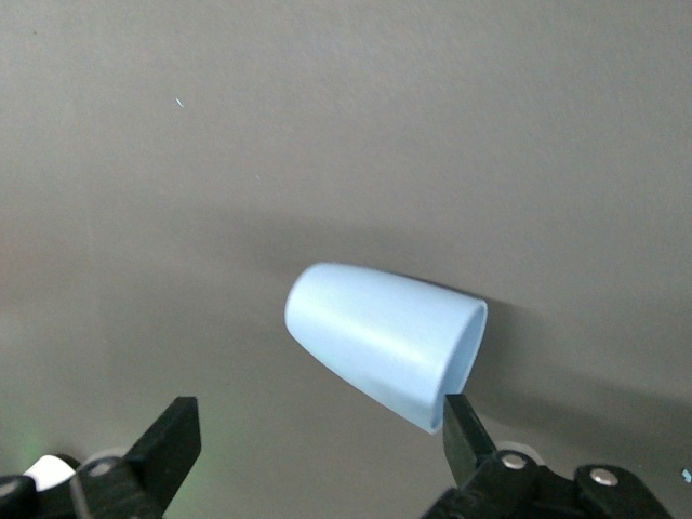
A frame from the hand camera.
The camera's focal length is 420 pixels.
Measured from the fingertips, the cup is 6 centimetres away.
